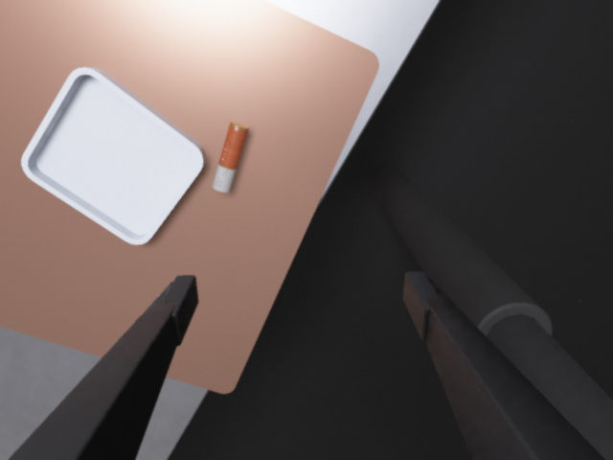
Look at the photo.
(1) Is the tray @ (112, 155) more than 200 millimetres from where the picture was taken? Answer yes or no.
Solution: Yes
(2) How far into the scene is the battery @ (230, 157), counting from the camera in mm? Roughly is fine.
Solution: 392 millimetres
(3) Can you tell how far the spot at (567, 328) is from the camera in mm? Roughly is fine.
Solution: 1287 millimetres
